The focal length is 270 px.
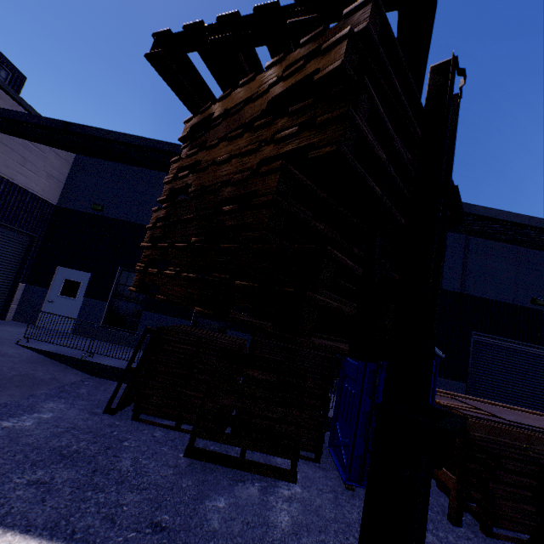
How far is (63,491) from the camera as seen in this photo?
3.34 meters

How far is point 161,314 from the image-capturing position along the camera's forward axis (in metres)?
10.9

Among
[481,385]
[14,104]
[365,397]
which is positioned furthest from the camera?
[481,385]

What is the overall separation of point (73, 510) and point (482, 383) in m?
13.2

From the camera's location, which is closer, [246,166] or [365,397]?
[246,166]

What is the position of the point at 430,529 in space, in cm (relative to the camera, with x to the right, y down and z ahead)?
(245, 398, 420)

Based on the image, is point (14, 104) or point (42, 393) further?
point (14, 104)

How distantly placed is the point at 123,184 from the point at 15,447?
10.6 metres

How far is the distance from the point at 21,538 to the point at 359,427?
15.5 feet

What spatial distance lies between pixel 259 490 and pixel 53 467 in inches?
115

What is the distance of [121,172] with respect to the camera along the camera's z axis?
1204 cm

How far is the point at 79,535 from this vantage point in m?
2.82

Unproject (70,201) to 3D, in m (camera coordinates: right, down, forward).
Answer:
(-8.75, -3.08, 11.79)

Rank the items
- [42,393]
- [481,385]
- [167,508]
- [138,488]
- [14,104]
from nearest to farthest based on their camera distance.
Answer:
[167,508]
[138,488]
[42,393]
[14,104]
[481,385]

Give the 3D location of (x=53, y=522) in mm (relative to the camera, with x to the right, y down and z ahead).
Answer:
(-2334, 2669, 2900)

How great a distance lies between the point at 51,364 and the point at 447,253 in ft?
47.3

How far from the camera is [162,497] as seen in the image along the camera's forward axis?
362 centimetres

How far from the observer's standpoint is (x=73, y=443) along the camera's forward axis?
172 inches

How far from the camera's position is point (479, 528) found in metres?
4.49

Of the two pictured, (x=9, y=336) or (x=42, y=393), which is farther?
(x=9, y=336)

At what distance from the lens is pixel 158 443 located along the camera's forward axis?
194 inches

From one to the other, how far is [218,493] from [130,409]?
3215 millimetres

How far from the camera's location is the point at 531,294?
11.2 metres
